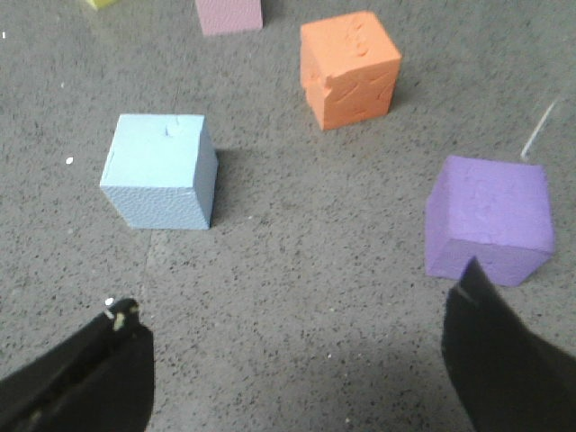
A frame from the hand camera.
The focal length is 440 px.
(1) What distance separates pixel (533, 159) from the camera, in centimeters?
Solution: Roughly 34.8cm.
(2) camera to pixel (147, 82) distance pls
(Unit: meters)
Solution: About 0.410m.
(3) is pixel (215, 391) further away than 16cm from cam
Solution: Yes
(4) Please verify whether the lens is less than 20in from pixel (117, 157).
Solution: Yes
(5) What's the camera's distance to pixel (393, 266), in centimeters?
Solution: Somewhere near 30.8cm.
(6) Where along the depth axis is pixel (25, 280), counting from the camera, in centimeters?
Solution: I'd say 31.4cm.
